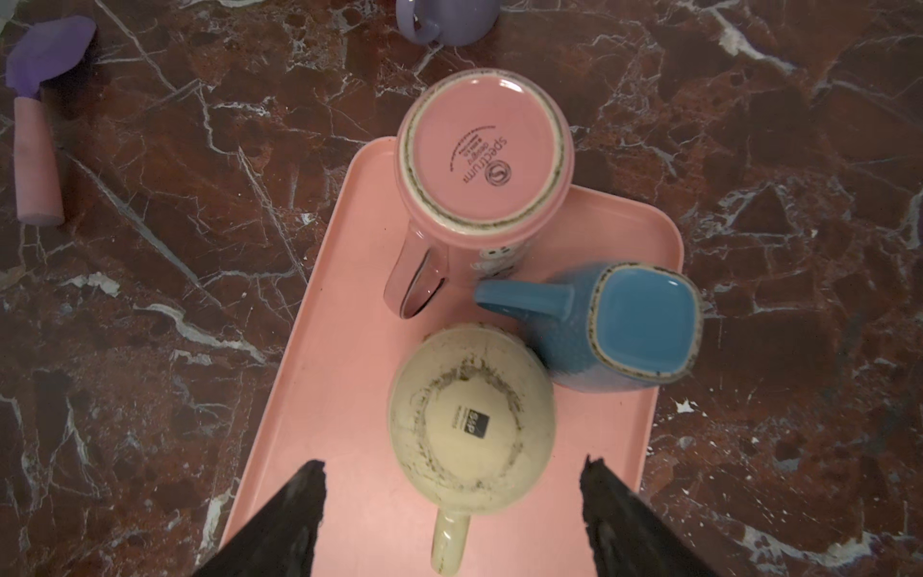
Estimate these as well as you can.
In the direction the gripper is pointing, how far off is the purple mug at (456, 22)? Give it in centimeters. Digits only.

26.9

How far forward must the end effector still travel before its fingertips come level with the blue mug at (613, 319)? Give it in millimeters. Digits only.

65

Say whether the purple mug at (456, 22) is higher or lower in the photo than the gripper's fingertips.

higher

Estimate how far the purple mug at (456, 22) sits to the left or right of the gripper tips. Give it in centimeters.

right by 1.0

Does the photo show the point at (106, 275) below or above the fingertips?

above

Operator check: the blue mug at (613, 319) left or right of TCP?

right

